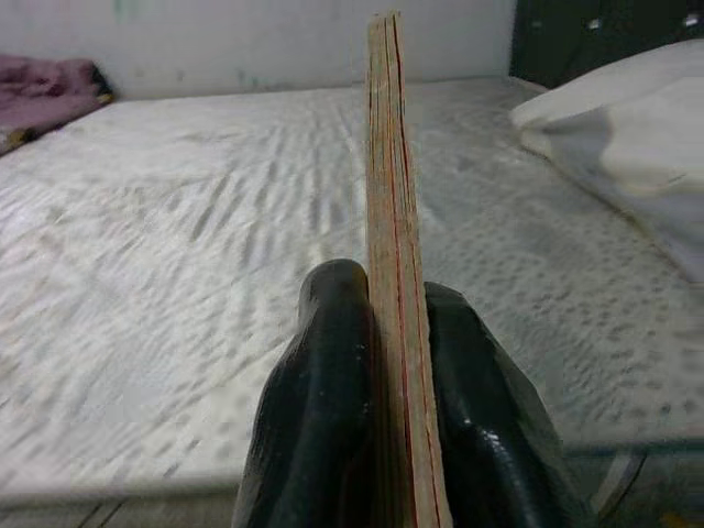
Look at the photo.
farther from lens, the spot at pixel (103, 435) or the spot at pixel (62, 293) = spot at pixel (62, 293)
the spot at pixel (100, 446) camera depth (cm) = 27.7
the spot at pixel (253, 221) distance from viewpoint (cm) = 55.2
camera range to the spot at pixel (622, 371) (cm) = 30.9
